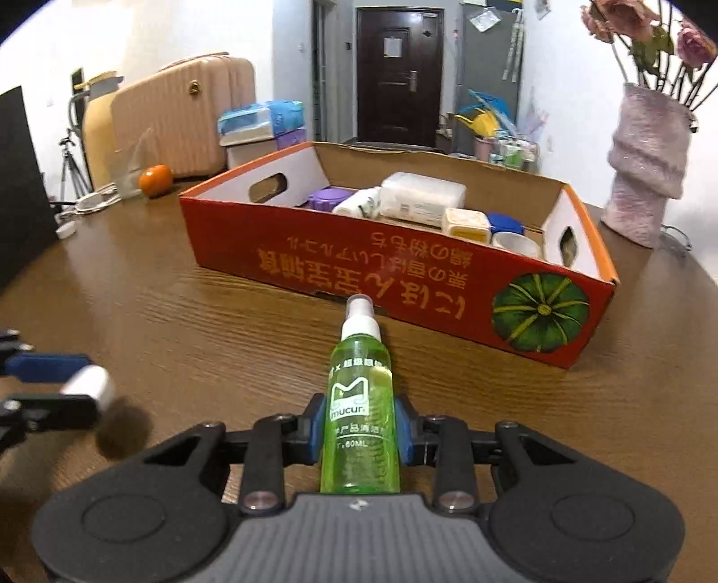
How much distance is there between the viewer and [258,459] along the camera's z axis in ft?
0.24

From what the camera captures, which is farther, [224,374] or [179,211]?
[179,211]

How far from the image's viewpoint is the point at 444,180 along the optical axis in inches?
13.65

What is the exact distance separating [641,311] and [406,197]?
272 mm

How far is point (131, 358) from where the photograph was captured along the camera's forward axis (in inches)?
7.81

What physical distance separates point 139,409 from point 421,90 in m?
4.85

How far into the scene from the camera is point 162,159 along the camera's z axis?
50.6cm

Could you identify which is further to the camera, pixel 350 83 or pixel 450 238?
pixel 350 83

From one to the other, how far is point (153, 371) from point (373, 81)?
4902 mm

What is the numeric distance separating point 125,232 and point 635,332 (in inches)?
24.04

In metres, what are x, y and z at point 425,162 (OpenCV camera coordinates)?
(0.076, -0.192, 0.357)

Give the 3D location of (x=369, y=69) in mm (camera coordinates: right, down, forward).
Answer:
(117, -3511, 3612)

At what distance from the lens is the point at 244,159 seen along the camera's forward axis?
49.2cm

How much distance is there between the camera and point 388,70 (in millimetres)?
3572

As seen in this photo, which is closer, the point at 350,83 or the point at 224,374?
the point at 224,374

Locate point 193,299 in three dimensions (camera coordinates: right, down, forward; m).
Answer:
(-0.137, -0.020, 0.249)

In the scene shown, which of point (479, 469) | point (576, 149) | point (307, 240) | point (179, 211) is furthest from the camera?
point (576, 149)

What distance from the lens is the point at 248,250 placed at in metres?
0.25

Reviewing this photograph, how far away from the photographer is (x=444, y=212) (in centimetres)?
30.3

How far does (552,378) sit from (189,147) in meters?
0.64

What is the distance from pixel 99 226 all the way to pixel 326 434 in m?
0.55

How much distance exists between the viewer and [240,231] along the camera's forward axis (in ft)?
0.78

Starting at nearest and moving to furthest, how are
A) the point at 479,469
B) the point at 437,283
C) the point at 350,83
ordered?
1. the point at 479,469
2. the point at 437,283
3. the point at 350,83
